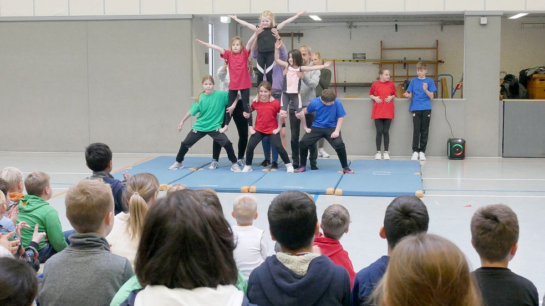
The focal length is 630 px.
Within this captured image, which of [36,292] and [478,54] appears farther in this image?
[478,54]

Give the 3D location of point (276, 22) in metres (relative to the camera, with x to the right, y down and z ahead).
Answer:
(0.11, -3.29, 15.85)

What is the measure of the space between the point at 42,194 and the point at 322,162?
6.73m

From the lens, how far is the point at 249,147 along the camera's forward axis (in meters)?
9.70

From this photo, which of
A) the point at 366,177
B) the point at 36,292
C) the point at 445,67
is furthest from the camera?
the point at 445,67

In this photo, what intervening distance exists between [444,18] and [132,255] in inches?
583

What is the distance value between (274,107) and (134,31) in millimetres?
3922

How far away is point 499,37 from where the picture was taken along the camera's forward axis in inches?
448

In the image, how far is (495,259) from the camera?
283cm

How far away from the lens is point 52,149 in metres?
12.6

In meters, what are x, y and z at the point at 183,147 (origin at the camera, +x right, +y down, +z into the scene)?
(-1.40, -0.09, 9.94)

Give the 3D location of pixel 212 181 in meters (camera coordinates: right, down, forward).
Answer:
(-0.84, 0.40, 8.80)

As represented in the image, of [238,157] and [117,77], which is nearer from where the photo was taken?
[238,157]

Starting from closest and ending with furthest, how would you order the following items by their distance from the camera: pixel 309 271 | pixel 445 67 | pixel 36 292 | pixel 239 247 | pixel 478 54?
pixel 36 292, pixel 309 271, pixel 239 247, pixel 478 54, pixel 445 67

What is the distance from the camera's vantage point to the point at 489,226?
2852 mm

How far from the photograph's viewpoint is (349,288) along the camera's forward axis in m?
2.77

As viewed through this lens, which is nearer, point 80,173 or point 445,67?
point 80,173

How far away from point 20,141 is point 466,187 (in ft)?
28.6

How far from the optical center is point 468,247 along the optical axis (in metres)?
5.48

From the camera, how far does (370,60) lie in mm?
17438

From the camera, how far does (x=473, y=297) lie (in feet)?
5.52

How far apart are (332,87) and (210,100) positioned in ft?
27.5

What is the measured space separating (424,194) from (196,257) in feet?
21.2
